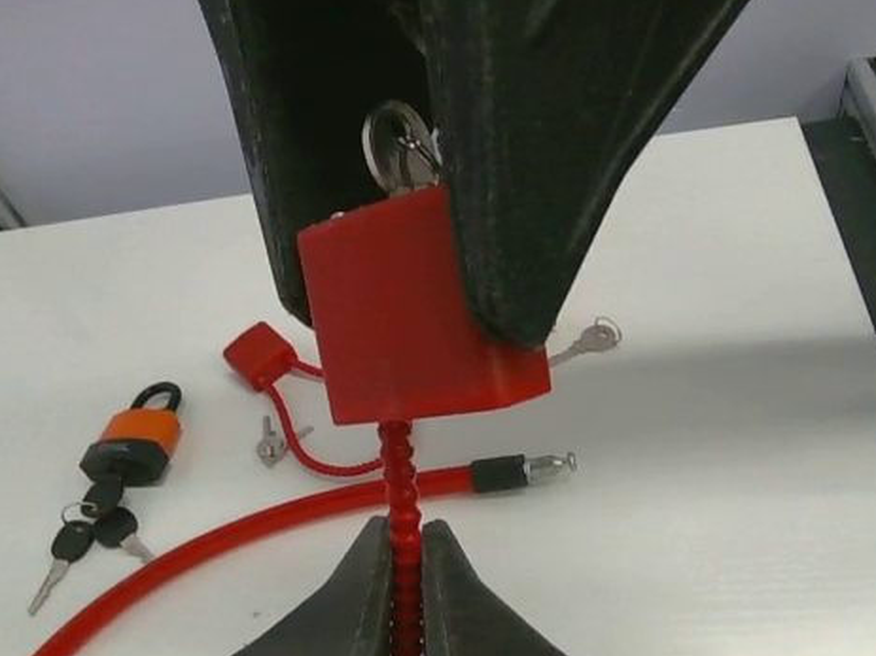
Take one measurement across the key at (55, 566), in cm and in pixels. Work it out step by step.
Real span ≈ 5.1 cm
Edges: (28, 608), (85, 523)
Apparent span = sqrt((85 - 28)^2 + (608 - 523)^2) = 102 px
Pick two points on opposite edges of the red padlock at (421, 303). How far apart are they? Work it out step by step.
Real span ≈ 2.9 cm
Edges: (399, 194), (445, 415)
Apparent span = sqrt((445 - 399)^2 + (415 - 194)^2) = 226 px
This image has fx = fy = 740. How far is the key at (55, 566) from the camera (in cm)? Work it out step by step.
Distance from the camera = focal length * real span / apparent span = 740 * 5.1 / 102 = 37.0 cm
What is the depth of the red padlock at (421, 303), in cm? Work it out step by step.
Distance from the camera = focal length * real span / apparent span = 740 * 2.9 / 226 = 9.5 cm
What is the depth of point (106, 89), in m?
0.603
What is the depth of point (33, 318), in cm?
55.2
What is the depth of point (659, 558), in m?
0.313
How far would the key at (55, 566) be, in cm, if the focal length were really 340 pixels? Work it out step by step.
Distance from the camera = focal length * real span / apparent span = 340 * 5.1 / 102 = 17.0 cm
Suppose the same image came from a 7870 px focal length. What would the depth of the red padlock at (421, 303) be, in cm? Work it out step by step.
Distance from the camera = focal length * real span / apparent span = 7870 * 2.9 / 226 = 101.0 cm
